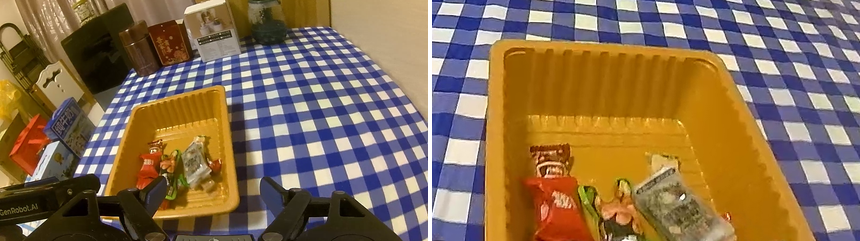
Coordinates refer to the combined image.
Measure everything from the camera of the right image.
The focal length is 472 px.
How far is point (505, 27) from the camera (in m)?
0.516
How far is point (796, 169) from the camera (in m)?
0.429
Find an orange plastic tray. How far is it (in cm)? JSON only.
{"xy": [609, 66], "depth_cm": 41.5}
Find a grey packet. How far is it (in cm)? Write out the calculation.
Location: (682, 215)
Edges: (658, 235), (705, 201)
Span in pixels = √((705 - 658)² + (235 - 201)²) = 58 px
True span ≈ 4.2 cm
Distance = focal length · true span / span in pixels = 472 · 4.2 / 58 = 34.2 cm
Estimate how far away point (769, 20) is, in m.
0.633
